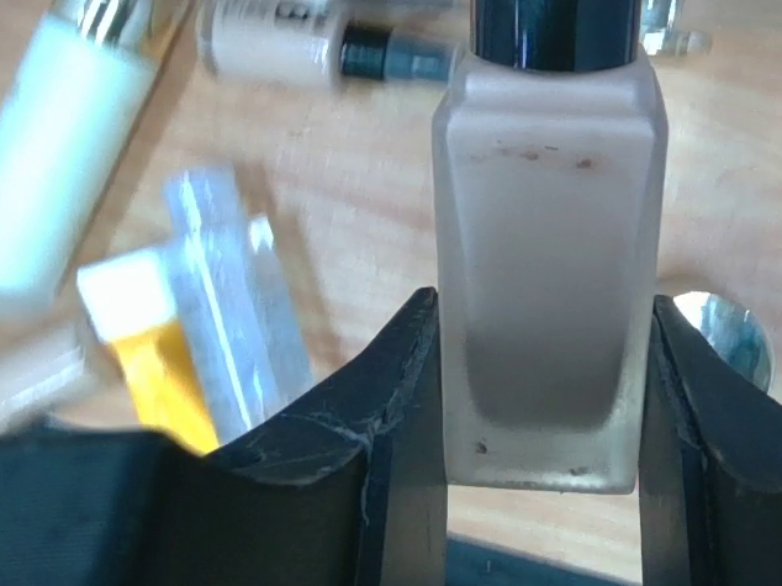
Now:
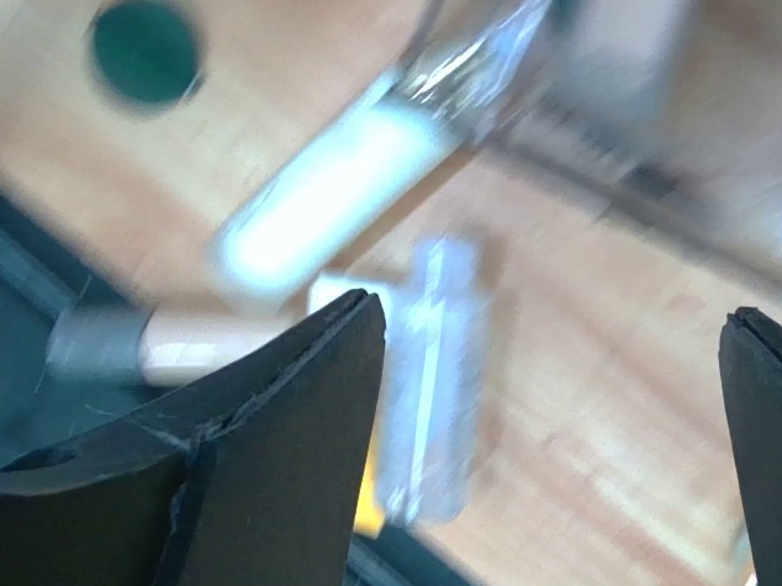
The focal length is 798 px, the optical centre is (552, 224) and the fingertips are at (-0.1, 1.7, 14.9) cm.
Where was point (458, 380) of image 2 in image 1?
[257, 305]
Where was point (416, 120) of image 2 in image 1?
[92, 54]
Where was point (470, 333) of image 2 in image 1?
[252, 256]
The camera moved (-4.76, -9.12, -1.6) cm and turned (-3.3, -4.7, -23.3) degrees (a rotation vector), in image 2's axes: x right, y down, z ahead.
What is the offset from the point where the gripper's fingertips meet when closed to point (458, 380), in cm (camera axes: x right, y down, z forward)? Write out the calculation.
Same point in image 1: (257, 305)
Lens distortion: small
Corrected for the turn = (257, 305) rotated by (3.3, 4.7, 23.3) degrees = (329, 152)
Parallax in y = 152 − 380 = -228 px
Pixels from centre = 152 − 224 = -72 px
Depth = (focal length × move down − pixels from centre × move ahead) ÷ parallax = (798 × (-9.12) − (-72) × (-1.6)) ÷ (-228) = (-7277.76 − 115.2) ÷ (-228) = -7392.96 ÷ (-228) = 32.4 cm
Right of the camera = (x − centre x) × depth ÷ focal length = (458 − 552) × 32.4 ÷ 798 = -3.8 cm
Down from the camera = (y − centre y) × depth ÷ focal length = (380 − 224) × 32.4 ÷ 798 = 6.3 cm
Offset = (right, down, depth) − fingertips = (-3.8, 6.3, 32.4) − (-0.1, 1.7, 14.9) = (-3.7, 4.6, 17.5) cm
If I closed now, would that point be between the fingertips? no
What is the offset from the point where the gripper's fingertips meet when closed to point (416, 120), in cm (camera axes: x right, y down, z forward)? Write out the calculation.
Same point in image 1: (92, 54)
Lens distortion: small
Corrected for the turn = (92, 54) rotated by (3.3, 4.7, 23.3) degrees = (276, -139)
Parallax in y = -139 − 120 = -259 px
Pixels from centre = -139 − 224 = -363 px
Depth = (focal length × move down − pixels from centre × move ahead) ÷ parallax = (798 × (-9.12) − (-363) × (-1.6)) ÷ (-259) = (-7277.76 − 580.8) ÷ (-259) = -7858.56 ÷ (-259) = 30.3 cm
Right of the camera = (x − centre x) × depth ÷ focal length = (416 − 552) × 30.3 ÷ 798 = -5.2 cm
Down from the camera = (y − centre y) × depth ÷ focal length = (120 − 224) × 30.3 ÷ 798 = -3.9 cm
Offset = (right, down, depth) − fingertips = (-5.2, -3.9, 30.3) − (-0.1, 1.7, 14.9) = (-5.1, -5.6, 15.4) cm
If I closed now, would that point be between the fingertips? no
